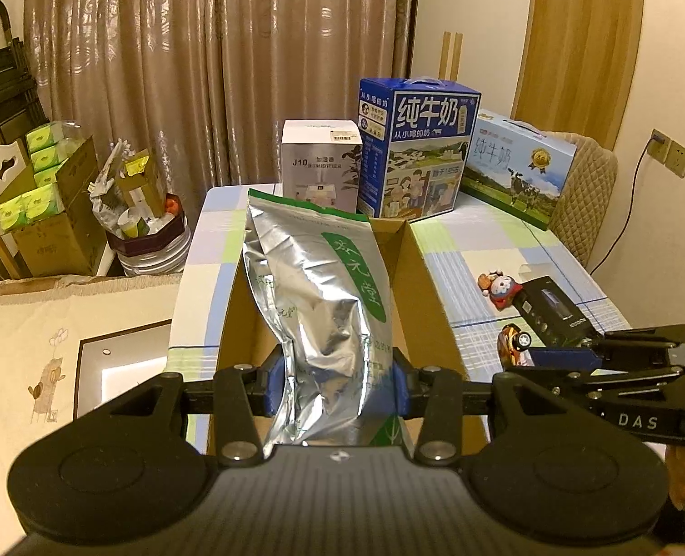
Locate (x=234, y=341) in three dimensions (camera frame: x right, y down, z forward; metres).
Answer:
(-0.109, 0.065, 0.330)

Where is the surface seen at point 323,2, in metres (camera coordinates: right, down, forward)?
(-0.077, -1.179, 1.094)

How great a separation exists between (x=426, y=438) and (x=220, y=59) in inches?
61.53

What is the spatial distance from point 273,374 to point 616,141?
4.288ft

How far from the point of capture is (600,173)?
833 mm

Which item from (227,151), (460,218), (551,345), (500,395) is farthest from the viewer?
(227,151)

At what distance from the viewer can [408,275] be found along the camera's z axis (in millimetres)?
447

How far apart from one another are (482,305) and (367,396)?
459mm

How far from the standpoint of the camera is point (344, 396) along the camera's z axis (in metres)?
0.12

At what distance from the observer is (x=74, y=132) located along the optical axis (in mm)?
911

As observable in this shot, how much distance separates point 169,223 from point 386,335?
1.10 meters

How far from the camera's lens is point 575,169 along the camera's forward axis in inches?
32.06

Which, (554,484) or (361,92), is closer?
(554,484)

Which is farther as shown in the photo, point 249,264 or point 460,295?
point 460,295

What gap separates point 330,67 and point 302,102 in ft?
0.71

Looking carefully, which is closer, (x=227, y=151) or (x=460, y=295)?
(x=460, y=295)

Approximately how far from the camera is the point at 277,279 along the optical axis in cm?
14.7

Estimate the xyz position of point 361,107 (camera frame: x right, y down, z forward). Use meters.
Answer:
(0.034, -0.299, 0.542)

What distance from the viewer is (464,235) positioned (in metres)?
0.67

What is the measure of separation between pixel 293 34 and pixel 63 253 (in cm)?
126.2

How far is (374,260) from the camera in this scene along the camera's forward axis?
0.540 ft

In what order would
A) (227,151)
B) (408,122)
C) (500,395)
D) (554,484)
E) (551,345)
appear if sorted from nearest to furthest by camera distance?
(554,484), (500,395), (551,345), (408,122), (227,151)

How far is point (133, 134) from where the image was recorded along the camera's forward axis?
1.31m
